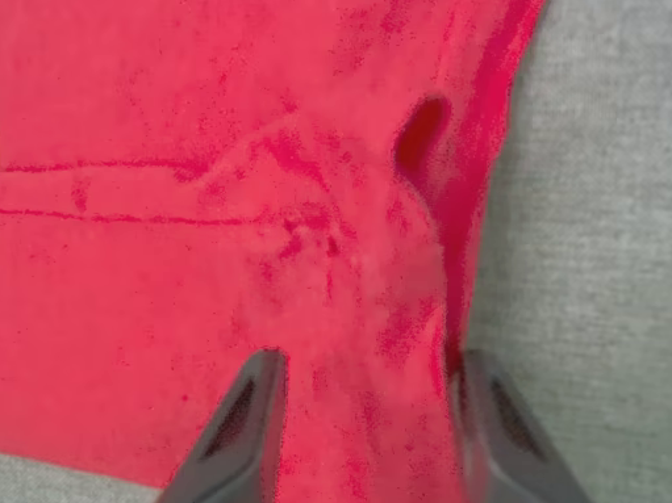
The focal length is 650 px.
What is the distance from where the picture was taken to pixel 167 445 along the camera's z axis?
0.149m

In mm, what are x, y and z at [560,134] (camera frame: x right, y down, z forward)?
(43, -23, 126)

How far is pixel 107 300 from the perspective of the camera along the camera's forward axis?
0.156 meters

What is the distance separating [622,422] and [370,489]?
1.99 inches

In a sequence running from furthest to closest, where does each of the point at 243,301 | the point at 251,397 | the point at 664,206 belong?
the point at 243,301 → the point at 664,206 → the point at 251,397

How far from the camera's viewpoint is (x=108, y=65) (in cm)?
16.3

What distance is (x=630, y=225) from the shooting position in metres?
0.119

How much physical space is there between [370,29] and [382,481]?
9.1 cm

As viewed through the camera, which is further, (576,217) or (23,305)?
(23,305)

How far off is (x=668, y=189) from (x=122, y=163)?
0.120 m

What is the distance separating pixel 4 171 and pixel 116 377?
0.062 meters

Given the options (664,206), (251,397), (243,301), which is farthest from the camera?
(243,301)

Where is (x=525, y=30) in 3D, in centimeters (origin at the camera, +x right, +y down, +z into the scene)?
(3.7, -4.3, 12.9)

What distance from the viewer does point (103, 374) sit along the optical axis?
156 millimetres

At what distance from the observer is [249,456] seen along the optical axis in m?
0.085

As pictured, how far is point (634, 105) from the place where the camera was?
122mm

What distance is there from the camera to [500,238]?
0.417ft

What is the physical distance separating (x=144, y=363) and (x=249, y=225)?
4.2 cm

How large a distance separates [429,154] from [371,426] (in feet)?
0.178

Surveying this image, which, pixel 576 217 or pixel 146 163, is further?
pixel 146 163

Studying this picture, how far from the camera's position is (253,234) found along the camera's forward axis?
14.1 cm

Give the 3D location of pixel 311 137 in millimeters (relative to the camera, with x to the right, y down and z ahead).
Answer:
(-5, -23, 137)
